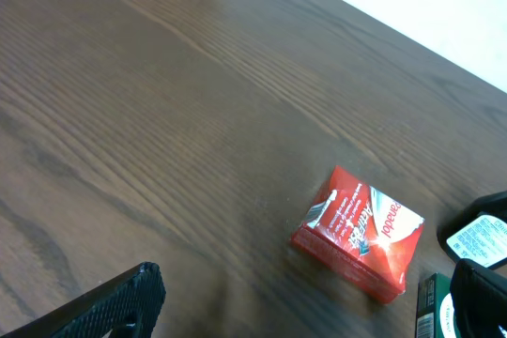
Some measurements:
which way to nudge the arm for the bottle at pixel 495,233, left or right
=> Right
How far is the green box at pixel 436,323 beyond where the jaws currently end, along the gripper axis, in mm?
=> 66 millimeters
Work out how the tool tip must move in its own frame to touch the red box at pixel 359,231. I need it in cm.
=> 4.4 centimeters right, 6.4 centimeters down and 10.6 centimeters forward
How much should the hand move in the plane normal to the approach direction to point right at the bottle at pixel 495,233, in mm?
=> 151 millimeters right and 73 millimeters down
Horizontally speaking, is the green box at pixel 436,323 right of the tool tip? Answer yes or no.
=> Yes
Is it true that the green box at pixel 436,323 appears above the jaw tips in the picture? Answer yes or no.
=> No
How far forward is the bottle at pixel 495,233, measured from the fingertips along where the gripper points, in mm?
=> 116 millimeters
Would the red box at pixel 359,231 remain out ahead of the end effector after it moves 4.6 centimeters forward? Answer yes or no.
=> Yes
